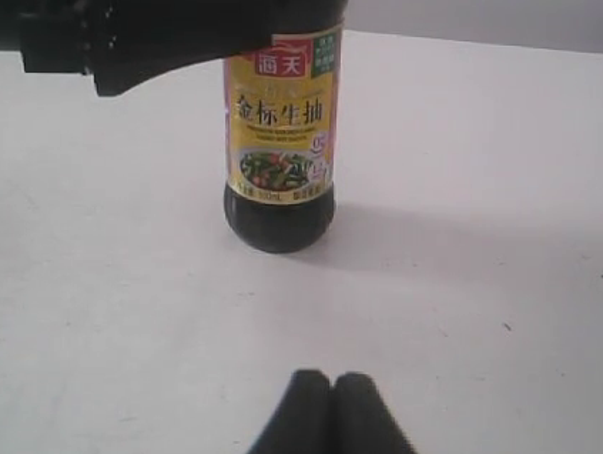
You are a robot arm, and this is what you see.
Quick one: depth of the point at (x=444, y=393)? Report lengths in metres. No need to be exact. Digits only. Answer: 0.33
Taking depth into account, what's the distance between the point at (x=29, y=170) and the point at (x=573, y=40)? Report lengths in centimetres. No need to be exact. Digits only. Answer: 87
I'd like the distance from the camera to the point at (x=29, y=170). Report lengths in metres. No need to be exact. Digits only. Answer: 0.47
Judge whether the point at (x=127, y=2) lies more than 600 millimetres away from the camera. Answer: No
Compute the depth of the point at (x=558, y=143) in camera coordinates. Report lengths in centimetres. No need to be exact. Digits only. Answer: 52
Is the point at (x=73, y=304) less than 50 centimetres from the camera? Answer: Yes
